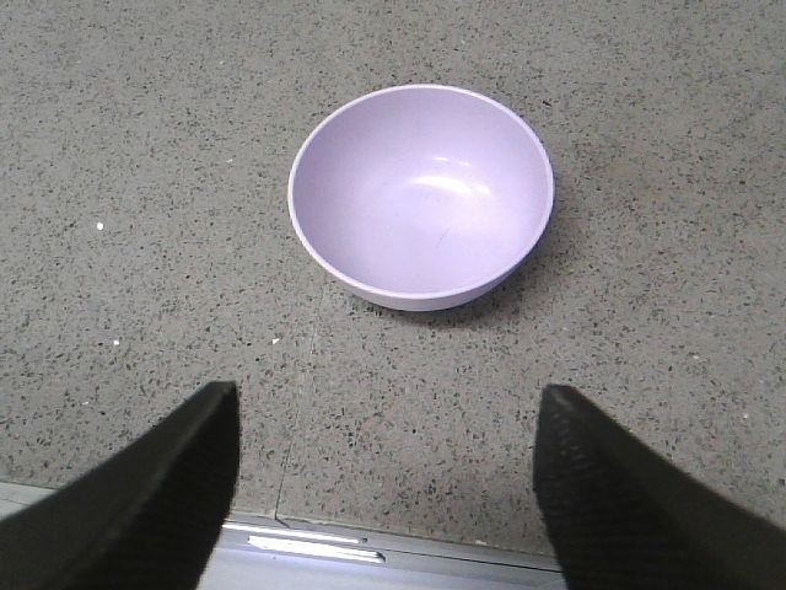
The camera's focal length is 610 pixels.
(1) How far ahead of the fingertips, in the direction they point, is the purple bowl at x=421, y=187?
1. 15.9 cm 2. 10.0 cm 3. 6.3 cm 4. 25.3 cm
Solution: 4.
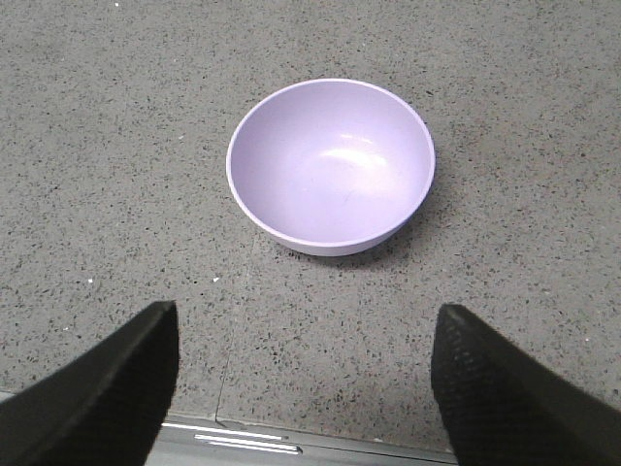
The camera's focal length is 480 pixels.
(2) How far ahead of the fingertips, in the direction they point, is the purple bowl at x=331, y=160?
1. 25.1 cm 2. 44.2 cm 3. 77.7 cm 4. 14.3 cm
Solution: 1.
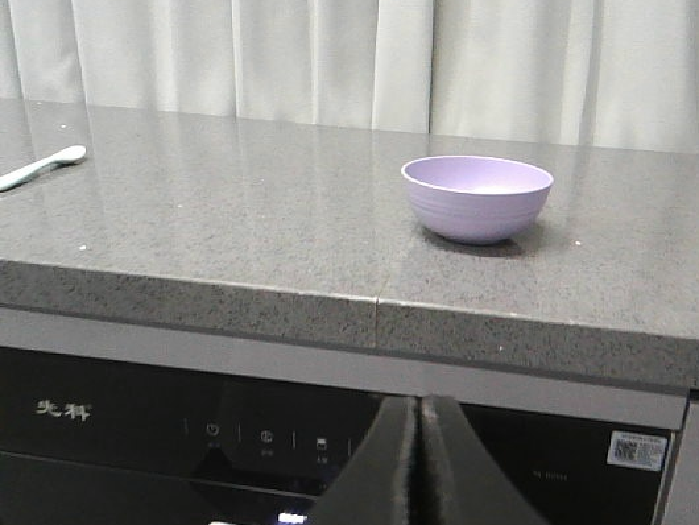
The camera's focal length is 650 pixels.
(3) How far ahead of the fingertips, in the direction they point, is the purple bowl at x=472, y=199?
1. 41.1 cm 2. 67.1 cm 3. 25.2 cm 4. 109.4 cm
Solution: 1.
